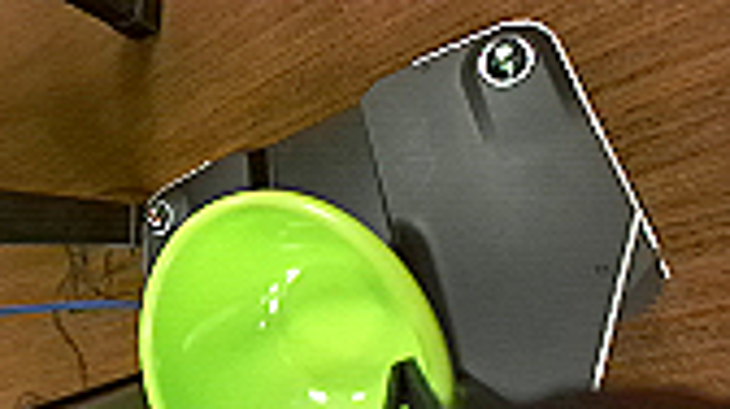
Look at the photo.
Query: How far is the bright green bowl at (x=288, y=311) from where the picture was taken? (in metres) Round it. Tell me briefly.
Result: That's 0.17 meters.
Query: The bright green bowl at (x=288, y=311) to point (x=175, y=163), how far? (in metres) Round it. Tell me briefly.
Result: Just about 0.87 meters.
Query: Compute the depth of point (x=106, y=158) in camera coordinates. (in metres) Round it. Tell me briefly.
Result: 0.97 meters or so.
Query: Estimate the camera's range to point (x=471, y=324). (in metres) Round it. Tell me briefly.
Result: It's roughly 0.39 meters from the lens.
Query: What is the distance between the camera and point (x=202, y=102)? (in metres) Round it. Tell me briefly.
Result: It's 0.90 meters away.
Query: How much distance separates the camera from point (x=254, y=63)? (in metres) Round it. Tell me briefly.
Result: About 0.85 meters.
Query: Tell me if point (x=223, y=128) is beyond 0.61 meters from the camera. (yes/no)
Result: Yes.
